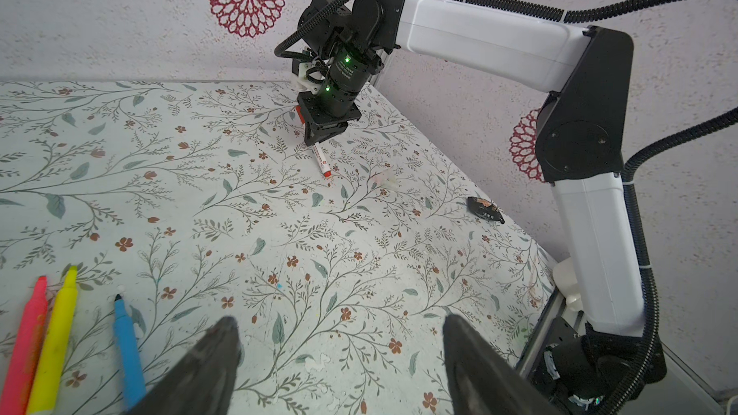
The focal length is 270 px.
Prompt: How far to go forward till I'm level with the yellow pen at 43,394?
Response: 58 millimetres.

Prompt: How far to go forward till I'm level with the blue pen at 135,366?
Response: 86 millimetres.

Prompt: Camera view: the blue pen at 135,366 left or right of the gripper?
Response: Left.

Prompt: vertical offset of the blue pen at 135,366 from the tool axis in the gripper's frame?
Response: Down: 166 millimetres.

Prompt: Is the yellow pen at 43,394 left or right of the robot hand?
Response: Left.

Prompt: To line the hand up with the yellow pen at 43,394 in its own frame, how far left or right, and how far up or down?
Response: Left: 232 millimetres / down: 152 millimetres.

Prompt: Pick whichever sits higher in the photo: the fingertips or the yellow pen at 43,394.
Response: The fingertips.

